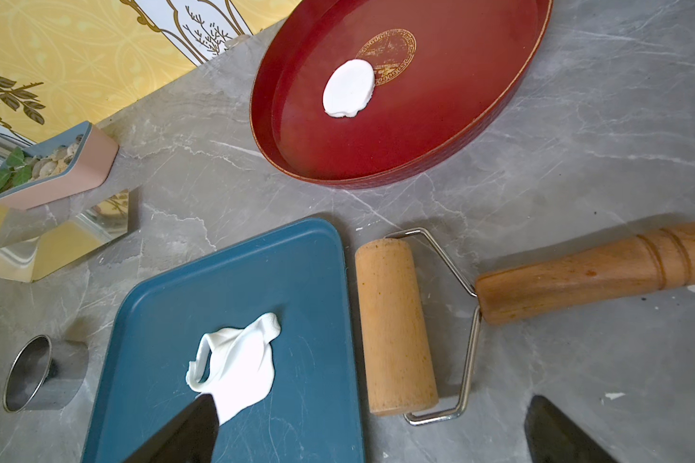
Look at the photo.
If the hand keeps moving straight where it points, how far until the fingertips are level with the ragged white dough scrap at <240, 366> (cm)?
11.4 cm

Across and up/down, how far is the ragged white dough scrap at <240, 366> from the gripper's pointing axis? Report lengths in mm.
98 mm to the left, 111 mm down

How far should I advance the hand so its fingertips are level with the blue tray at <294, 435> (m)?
0.075 m

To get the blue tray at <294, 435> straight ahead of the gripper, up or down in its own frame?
down

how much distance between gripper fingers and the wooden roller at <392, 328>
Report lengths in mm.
93 mm

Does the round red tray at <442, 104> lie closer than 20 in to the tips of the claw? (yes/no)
yes

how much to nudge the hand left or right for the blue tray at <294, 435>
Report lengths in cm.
4.9 cm to the left

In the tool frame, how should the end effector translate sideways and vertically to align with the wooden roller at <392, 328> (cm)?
1.5 cm to the right, 4.4 cm down

